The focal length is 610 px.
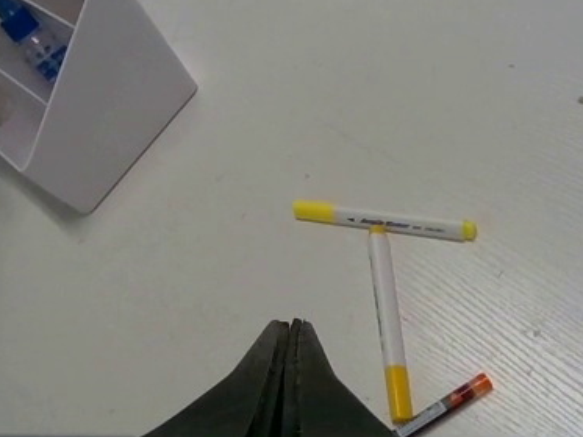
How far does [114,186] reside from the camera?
502 millimetres

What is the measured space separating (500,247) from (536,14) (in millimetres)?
180

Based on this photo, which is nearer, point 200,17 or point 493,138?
point 493,138

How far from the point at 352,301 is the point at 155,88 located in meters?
0.23

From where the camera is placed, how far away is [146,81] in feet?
1.56

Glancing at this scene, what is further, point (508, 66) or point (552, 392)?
point (508, 66)

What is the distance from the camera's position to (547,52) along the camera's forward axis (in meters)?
0.41

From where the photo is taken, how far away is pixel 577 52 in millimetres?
406

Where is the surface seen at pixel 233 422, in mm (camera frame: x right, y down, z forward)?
(-8, 29, 85)

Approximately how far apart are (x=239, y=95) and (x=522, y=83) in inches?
8.44

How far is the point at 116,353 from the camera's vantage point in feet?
1.40

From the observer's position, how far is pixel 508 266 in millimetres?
355

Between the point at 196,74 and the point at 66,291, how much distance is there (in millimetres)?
207

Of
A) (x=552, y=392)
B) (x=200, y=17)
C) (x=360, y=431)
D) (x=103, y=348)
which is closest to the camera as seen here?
(x=360, y=431)

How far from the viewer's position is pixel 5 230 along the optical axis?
1.721ft

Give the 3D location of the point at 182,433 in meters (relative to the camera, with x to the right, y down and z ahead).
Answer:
(-0.015, 0.029, 0.081)

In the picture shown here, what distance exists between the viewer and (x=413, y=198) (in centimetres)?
39.9

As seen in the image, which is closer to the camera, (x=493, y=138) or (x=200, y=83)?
(x=493, y=138)

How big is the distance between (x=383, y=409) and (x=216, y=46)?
34.1cm

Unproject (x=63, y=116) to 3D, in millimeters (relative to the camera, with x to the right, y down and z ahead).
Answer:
(-158, -70, 438)

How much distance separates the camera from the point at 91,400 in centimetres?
41.5

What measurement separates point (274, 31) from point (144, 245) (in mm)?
206

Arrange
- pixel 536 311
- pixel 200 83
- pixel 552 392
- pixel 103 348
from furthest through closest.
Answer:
pixel 200 83
pixel 103 348
pixel 536 311
pixel 552 392
